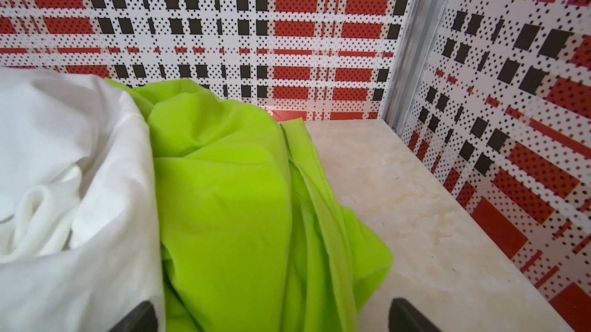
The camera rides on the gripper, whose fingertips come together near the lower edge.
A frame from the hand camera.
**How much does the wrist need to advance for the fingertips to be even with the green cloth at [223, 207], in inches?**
1.8 inches.

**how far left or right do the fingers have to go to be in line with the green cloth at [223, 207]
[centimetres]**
Left by 2.4 centimetres.

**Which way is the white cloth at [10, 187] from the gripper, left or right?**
Left.

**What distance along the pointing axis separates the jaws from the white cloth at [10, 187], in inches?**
1.8 inches.

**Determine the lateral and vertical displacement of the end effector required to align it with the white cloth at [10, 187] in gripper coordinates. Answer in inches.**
Left by 5.0 inches; up by 1.0 inches.

